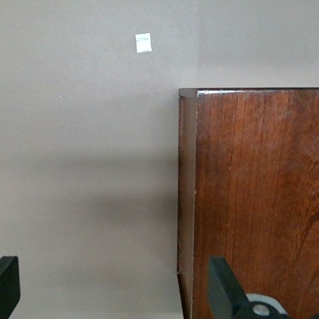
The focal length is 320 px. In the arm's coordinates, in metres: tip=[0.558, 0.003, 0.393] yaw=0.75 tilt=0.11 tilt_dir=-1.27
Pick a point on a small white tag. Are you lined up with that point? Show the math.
Small white tag: at (143, 42)
Going straight down, the gripper lands at: (139, 136)
Gap right in the picture ≈ 0.008 m
Gap up in the picture ≈ 0.157 m
Picture right, in the arm's axes = (cos(yaw), sin(yaw)) = (cos(0.75), sin(0.75)) = (0.732, 0.682)
Picture up, in the arm's axes = (-sin(yaw), cos(yaw)) = (-0.682, 0.732)
Move = gap right · picture right + gap up · picture up = 0.008 · (0.732, 0.682) + 0.157 · (-0.682, 0.732) = (-0.101, 0.120) m
Goal = tip + move = (0.558, 0.003) + (-0.101, 0.120) = (0.457, 0.123) m
Length of the move = √((-0.101)² + 0.120²) = 0.157 m
Lined up (within 0.02 m)? 0.157 ≥ 0.02, so no
